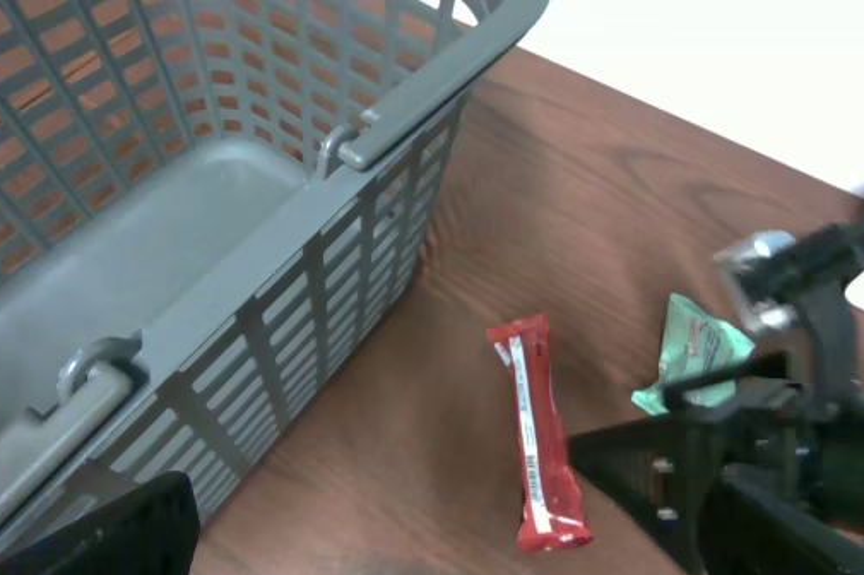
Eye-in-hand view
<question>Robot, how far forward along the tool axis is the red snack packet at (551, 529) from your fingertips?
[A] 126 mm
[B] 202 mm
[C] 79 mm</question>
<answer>[B]</answer>
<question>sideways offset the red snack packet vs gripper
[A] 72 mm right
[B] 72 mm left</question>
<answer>[A]</answer>
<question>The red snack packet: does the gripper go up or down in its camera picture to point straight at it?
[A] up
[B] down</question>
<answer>[B]</answer>
